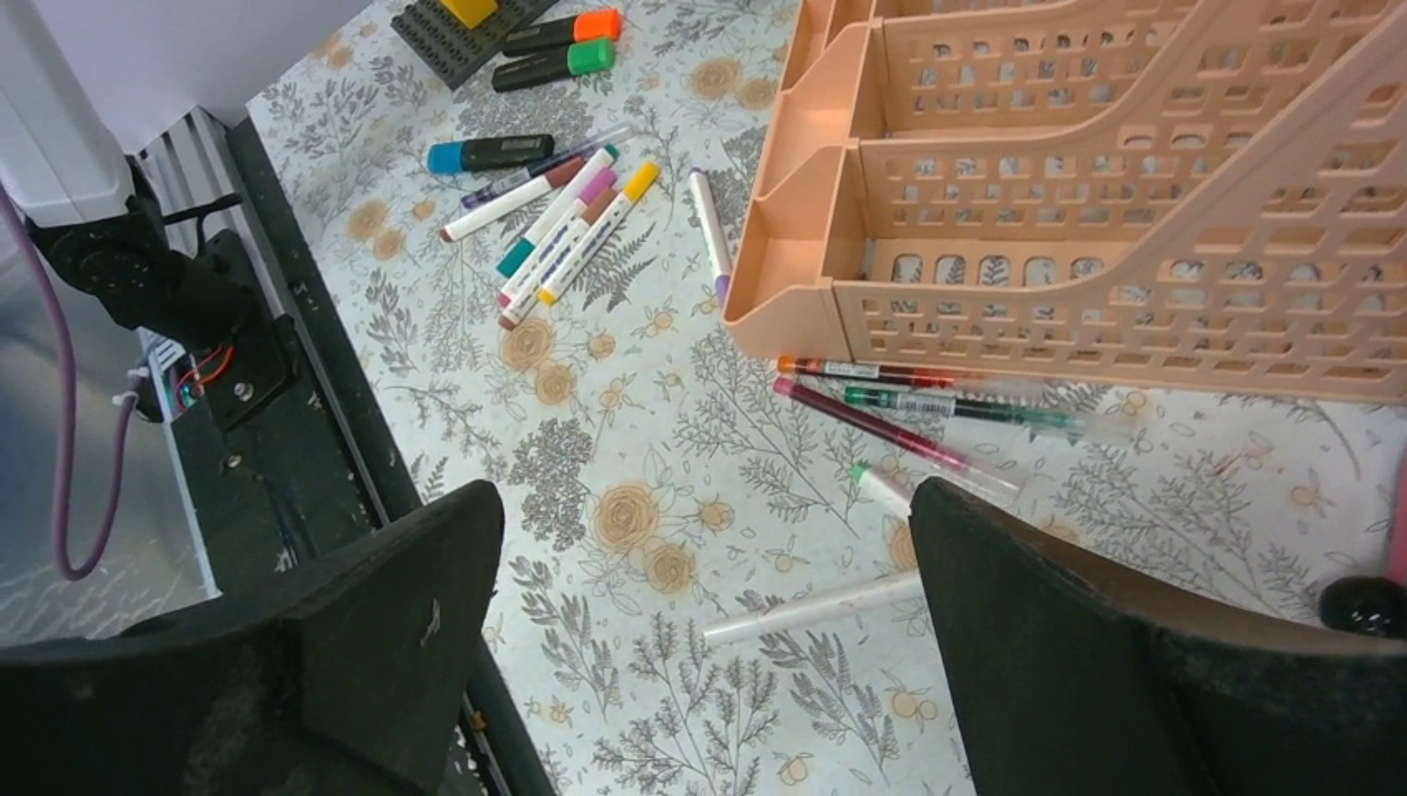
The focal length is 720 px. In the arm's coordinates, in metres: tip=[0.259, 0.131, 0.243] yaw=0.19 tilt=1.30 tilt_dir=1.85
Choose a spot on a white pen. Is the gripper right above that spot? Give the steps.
White pen: pixel (815, 609)
Spot straight below the gripper: (857, 624)
Gap right in the image ≈ -0.019 m
Gap up in the image ≈ 0.007 m
Image right, in the arm's axes = (cos(yaw), sin(yaw)) = (cos(0.19), sin(0.19)) = (0.982, 0.189)
Image up, in the arm's axes = (-sin(yaw), cos(yaw)) = (-0.189, 0.982)
Move = gap right · image right + gap up · image up = -0.019 · (0.982, 0.189) + 0.007 · (-0.189, 0.982) = (-0.020, 0.003) m
New position = tip + move = (0.259, 0.131) + (-0.020, 0.003) = (0.239, 0.134) m
Distance to move = √((-0.020)² + 0.003²) = 0.02022 m
Lined up (within 0.02 m)? 0.02022 ≥ 0.02, so no
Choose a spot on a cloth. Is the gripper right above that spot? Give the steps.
Cloth: pixel (662, 662)
Spot straight below the gripper: (857, 624)
Gap right in the image ≈ -0.103 m
Gap up in the image ≈ -0.016 m
Image right, in the arm's axes = (cos(yaw), sin(yaw)) = (cos(0.19), sin(0.19)) = (0.982, 0.189)
Image up, in the arm's axes = (-sin(yaw), cos(yaw)) = (-0.189, 0.982)
Move = gap right · image right + gap up · image up = -0.103 · (0.982, 0.189) + (-0.016) · (-0.189, 0.982) = (-0.098, -0.035) m
New position = tip + move = (0.259, 0.131) + (-0.098, -0.035) = (0.161, 0.096) m
Distance to move = √((-0.098)² + (-0.035)²) = 0.104 m
Lined up (within 0.02 m)? 0.104 ≥ 0.02, so no
